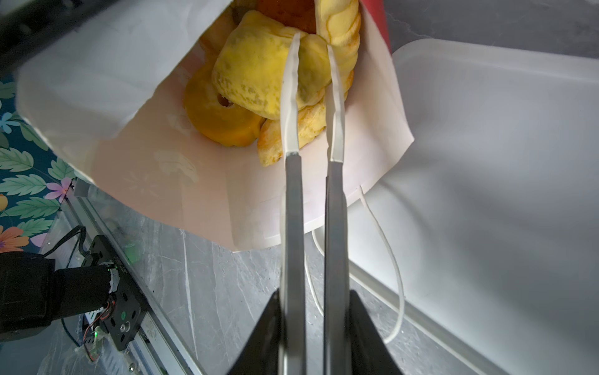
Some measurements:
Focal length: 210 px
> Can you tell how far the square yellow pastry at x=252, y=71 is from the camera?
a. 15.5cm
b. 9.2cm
a
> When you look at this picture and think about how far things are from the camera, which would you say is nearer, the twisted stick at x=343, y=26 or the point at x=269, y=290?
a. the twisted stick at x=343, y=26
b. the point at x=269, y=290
a
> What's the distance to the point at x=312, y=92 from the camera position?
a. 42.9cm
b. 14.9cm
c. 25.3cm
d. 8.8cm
b
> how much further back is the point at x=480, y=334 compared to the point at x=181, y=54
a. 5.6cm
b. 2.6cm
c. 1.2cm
a
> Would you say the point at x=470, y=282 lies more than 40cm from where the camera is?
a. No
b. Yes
a
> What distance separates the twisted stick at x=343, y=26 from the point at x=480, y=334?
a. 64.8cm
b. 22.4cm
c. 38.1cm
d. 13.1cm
b
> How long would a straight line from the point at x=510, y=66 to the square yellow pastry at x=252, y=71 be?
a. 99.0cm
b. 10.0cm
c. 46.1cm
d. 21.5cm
d
